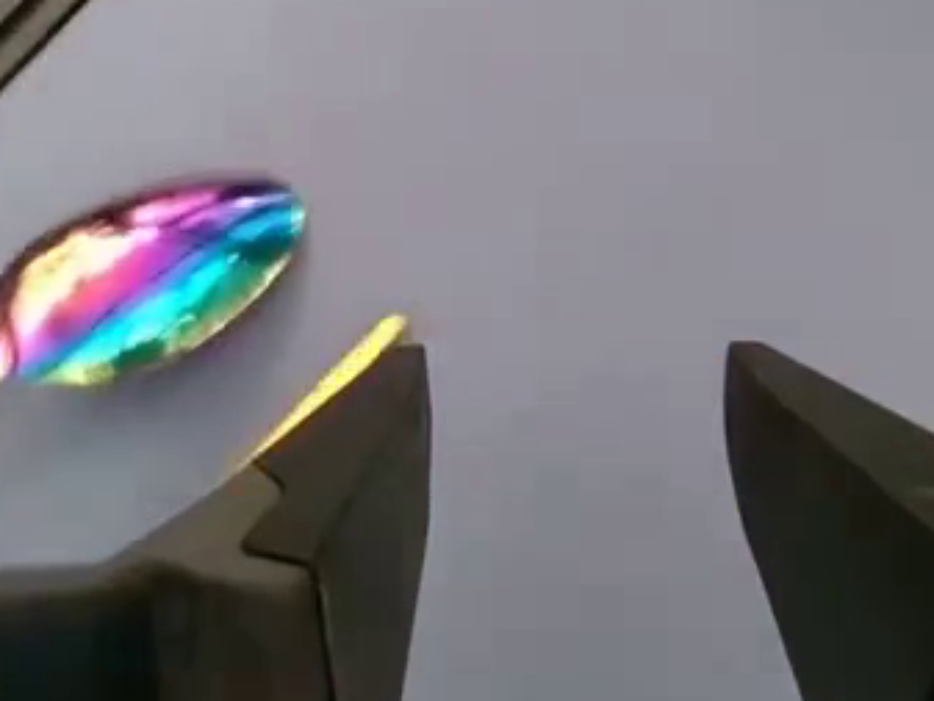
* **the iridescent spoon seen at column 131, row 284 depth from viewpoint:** 18.2 cm
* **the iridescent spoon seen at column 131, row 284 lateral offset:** left: 8.3 cm
